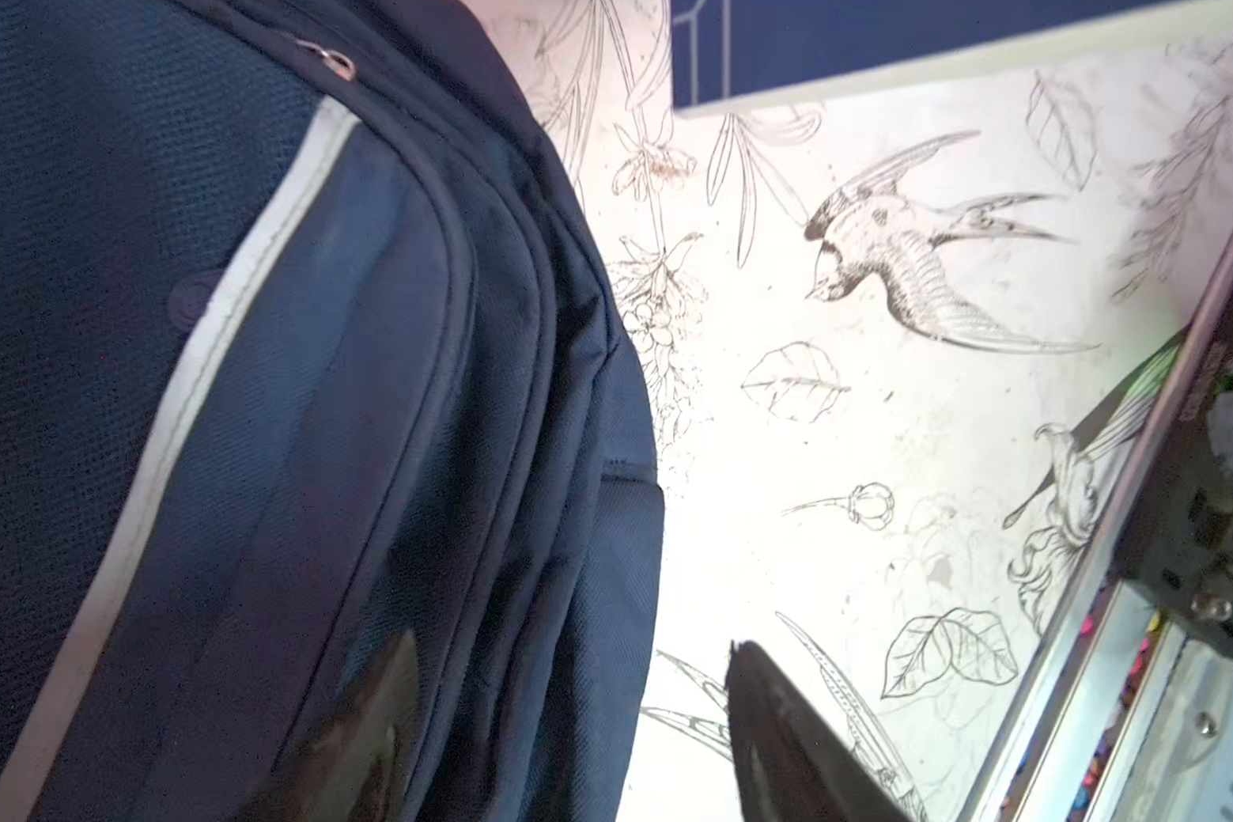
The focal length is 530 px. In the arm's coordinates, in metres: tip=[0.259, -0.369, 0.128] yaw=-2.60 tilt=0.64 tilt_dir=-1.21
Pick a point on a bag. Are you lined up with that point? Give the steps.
Bag: at (243, 393)
Spot straight below the gripper: (541, 608)
Gap right in the image ~ -0.068 m
Gap up in the image ~ 0.049 m
Image right, in the arm's axes = (cos(yaw), sin(yaw)) = (cos(-2.60), sin(-2.60)) = (-0.857, -0.516)
Image up, in the arm's axes = (-sin(yaw), cos(yaw)) = (0.516, -0.857)
Move = gap right * image right + gap up * image up = -0.068 * (-0.857, -0.516) + 0.049 * (0.516, -0.857) = (0.084, -0.007) m
Target = tip + move = (0.259, -0.369) + (0.084, -0.007) = (0.343, -0.376) m
Distance to move = sqrt(0.084**2 + (-0.007)**2) = 0.084 m
Lined up (within 0.02 m)? 0.084 >= 0.02, so no
